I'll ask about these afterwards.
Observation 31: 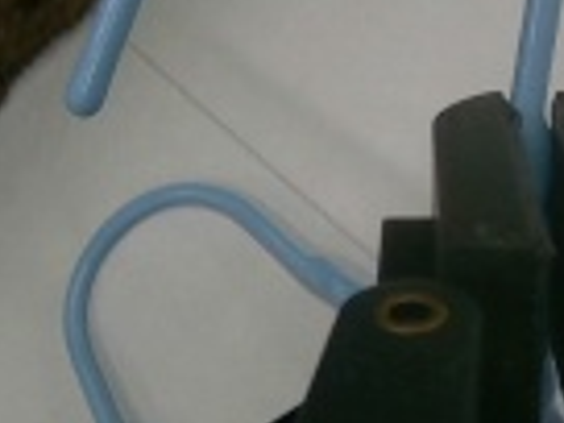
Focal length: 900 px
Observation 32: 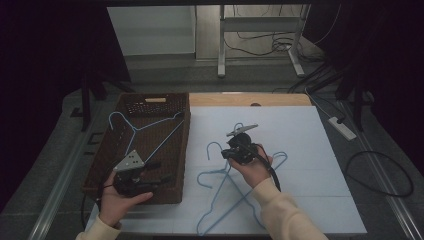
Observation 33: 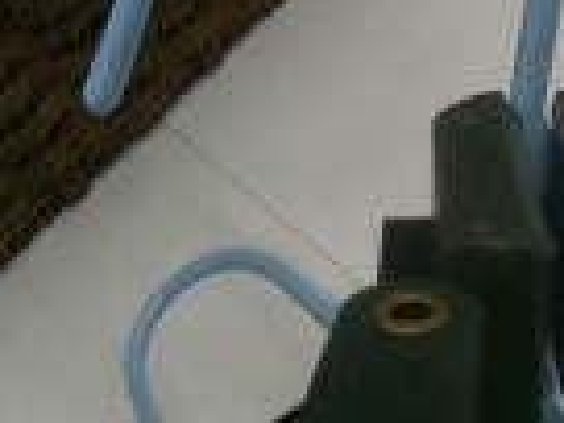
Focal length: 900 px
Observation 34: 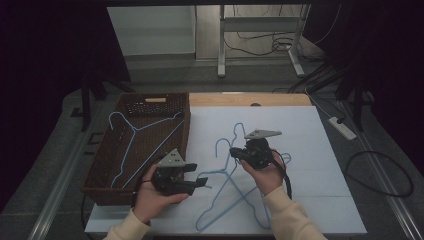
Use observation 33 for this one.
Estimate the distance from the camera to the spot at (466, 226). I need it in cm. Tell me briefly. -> About 7.7cm from the camera.
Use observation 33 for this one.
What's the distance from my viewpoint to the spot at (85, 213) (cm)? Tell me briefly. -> Roughly 27.0cm from the viewpoint.
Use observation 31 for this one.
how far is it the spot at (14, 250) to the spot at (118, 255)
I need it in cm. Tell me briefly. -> Close to 2.5cm.
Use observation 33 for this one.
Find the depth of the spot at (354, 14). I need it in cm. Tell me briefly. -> Around 27.1cm.
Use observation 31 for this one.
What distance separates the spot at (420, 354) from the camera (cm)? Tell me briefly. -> 6.4cm.
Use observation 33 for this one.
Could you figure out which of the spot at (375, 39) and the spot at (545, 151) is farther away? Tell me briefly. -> The spot at (375, 39) is the more distant one.
